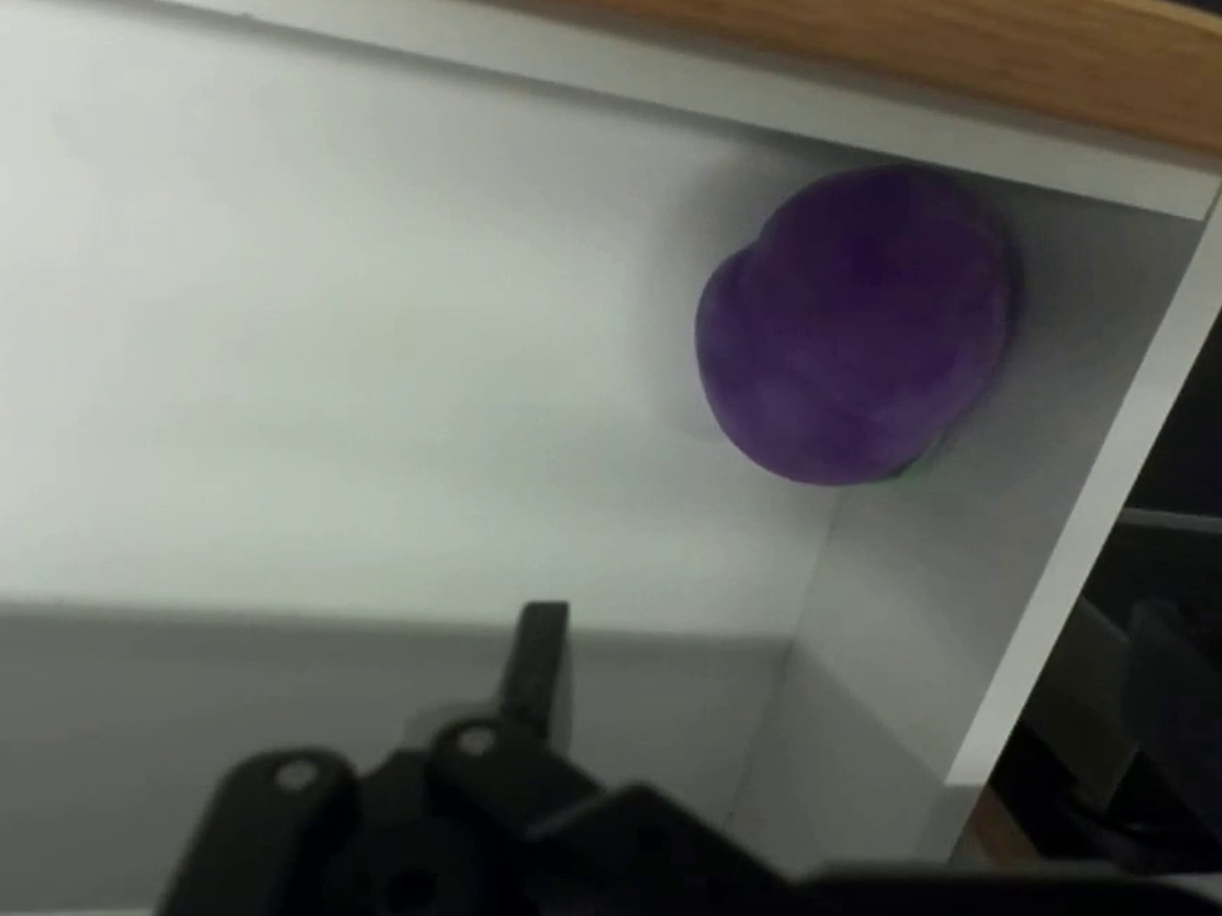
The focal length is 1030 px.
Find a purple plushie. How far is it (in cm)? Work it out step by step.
Position in the image: (855, 310)
Endpoints: (735, 445), (978, 202)
Size in the image = √((978 - 735)² + (445 - 202)²) = 344 px
True size ≈ 7.9 cm
Depth = focal length · true size / size in the image = 1030 · 7.9 / 344 = 23.7 cm
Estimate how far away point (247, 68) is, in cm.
23.4
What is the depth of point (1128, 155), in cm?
18.7
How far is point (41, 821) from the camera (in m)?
0.31
